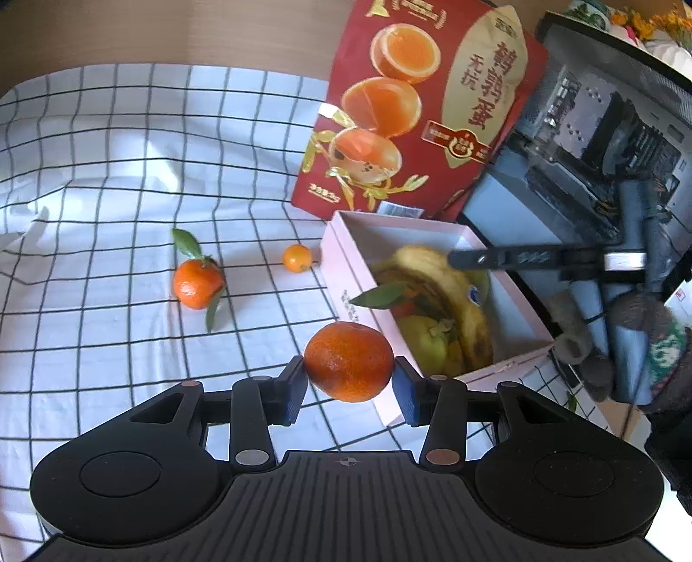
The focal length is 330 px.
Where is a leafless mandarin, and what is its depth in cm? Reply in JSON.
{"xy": [348, 361], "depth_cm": 12.7}
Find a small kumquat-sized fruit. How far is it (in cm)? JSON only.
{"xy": [296, 258], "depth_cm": 32.2}
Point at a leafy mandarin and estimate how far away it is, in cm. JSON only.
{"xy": [197, 283], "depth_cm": 24.2}
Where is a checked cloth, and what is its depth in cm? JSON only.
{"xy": [108, 173], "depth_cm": 26.9}
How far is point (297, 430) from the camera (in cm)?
22.0
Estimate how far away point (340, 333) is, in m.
0.136
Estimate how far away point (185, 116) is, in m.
0.322
